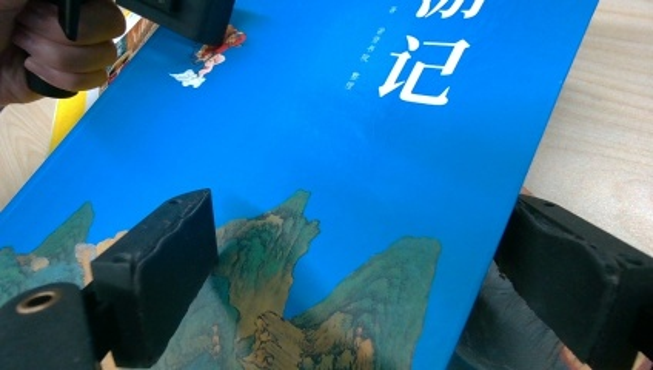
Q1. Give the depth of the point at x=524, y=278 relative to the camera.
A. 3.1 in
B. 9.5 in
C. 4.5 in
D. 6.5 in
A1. A

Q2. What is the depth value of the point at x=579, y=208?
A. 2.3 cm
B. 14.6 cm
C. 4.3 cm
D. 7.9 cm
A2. B

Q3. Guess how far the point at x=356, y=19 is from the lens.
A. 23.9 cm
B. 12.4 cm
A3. B

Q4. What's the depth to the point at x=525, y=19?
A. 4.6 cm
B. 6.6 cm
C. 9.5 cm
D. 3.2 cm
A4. C

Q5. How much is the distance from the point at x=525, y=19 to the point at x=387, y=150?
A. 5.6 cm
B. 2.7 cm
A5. A

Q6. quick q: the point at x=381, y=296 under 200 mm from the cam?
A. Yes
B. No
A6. A

